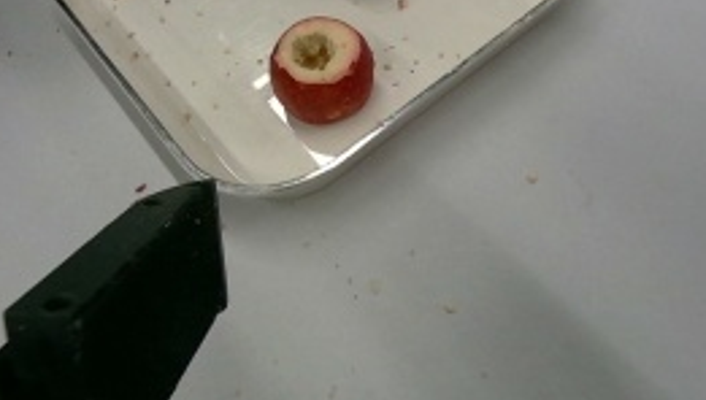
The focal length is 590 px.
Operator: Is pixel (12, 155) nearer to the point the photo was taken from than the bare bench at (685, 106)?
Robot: No
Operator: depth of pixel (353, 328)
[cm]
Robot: Estimated at 15.4 cm.
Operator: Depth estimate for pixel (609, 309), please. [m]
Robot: Close to 0.145 m.
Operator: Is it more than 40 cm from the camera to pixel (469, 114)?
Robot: No
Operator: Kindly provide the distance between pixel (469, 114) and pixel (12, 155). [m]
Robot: Somewhere around 0.145 m.
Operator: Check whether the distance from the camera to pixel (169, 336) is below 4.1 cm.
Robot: No
